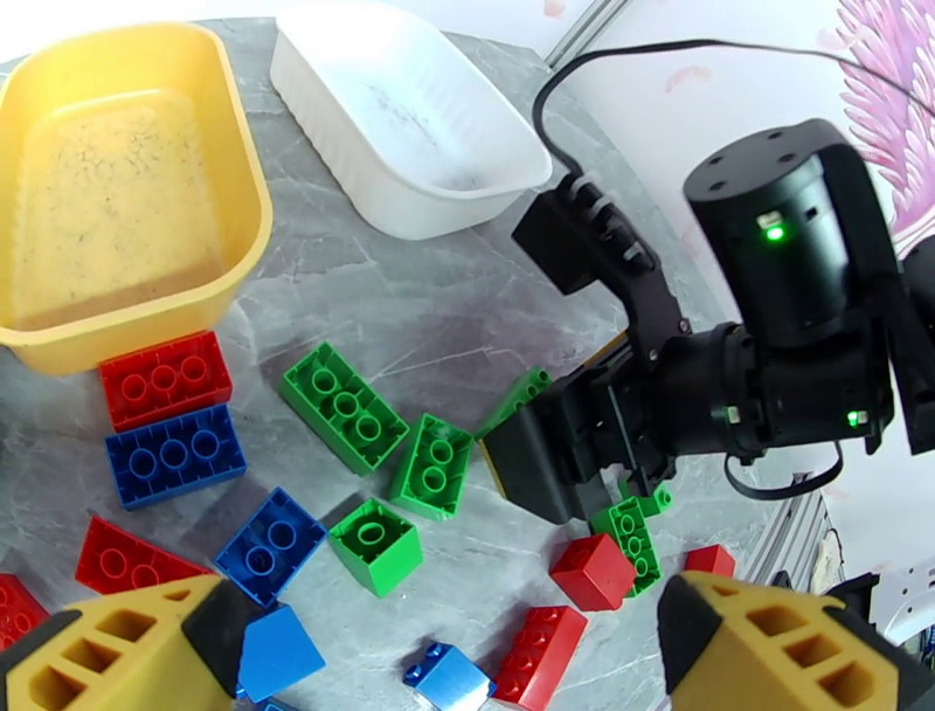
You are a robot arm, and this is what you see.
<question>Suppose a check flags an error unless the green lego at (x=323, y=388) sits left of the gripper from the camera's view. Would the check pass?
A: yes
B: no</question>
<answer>A: yes</answer>
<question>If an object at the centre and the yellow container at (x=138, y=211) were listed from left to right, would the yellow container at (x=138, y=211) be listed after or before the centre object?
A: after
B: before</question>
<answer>B: before</answer>
